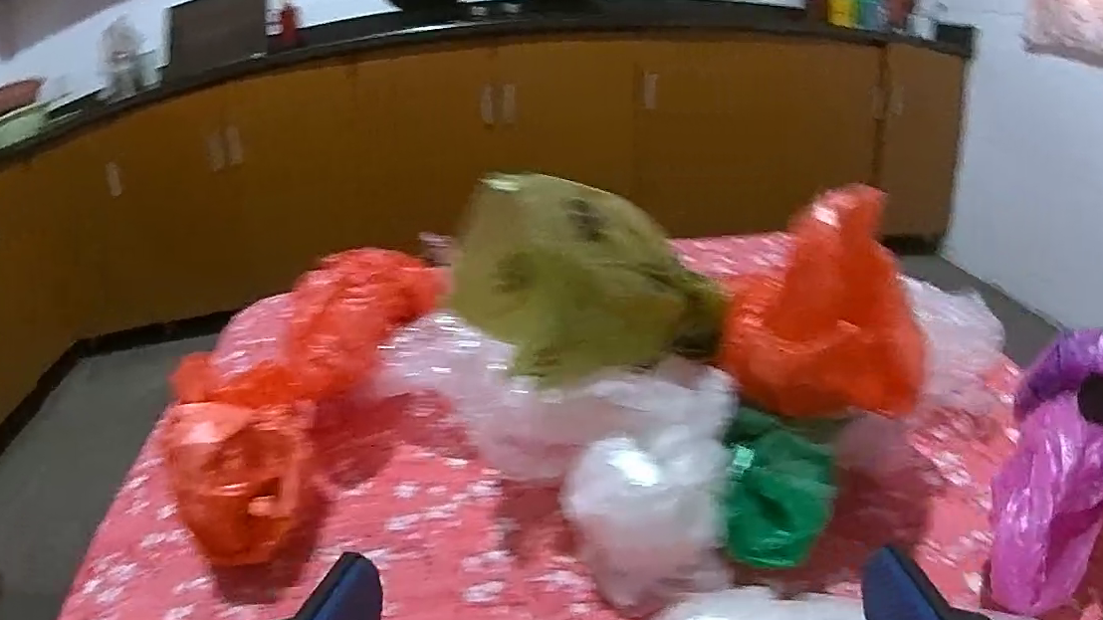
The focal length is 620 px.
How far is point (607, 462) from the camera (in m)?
0.20
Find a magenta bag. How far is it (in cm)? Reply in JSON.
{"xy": [1071, 474], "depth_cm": 16.3}
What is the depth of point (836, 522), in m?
0.23
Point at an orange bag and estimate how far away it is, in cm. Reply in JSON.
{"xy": [363, 294], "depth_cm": 30.4}
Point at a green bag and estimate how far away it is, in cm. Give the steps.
Position in the image: (783, 465)
Endpoints: (726, 485), (836, 493)
Span in the image = sqrt((836 - 726)**2 + (493 - 485)**2) = 110 px
Physical span ~ 3.9 cm
Distance from the camera = focal length * physical span / span in the image = 620 * 3.9 / 110 = 22.0 cm
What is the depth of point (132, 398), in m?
1.23
